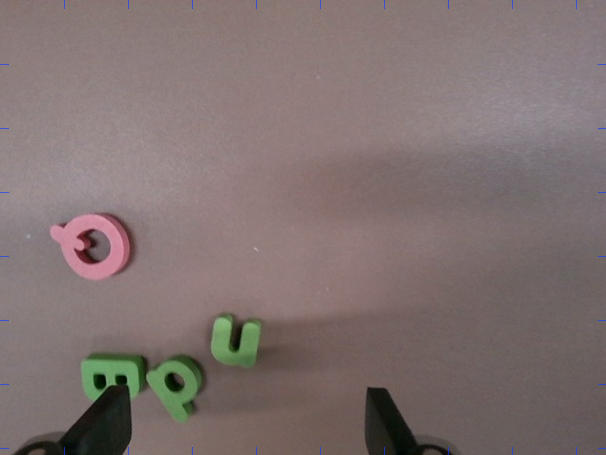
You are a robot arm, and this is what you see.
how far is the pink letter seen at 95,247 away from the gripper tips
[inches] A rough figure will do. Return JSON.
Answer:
{"estimate_in": 5}
